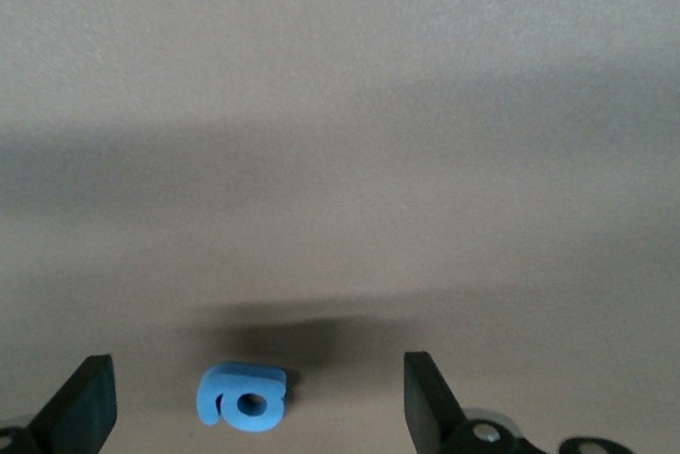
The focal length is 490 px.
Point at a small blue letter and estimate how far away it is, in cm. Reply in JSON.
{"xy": [245, 392], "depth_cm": 18.0}
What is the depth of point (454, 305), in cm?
17.8
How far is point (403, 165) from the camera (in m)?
0.168
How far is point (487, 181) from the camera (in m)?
0.168
